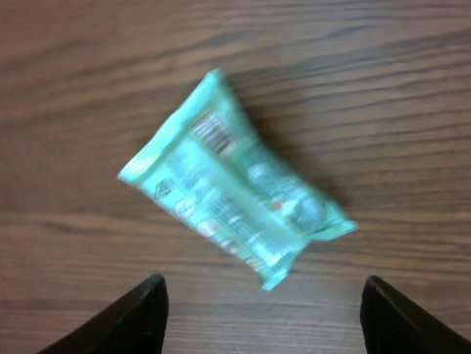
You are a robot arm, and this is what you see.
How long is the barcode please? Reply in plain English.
Around 2.6 cm, longest side.
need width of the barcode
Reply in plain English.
Probably around 1.5 cm.
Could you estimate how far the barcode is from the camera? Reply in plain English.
19.2 cm or so.
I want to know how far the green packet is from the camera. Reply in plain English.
That's 19.4 cm.
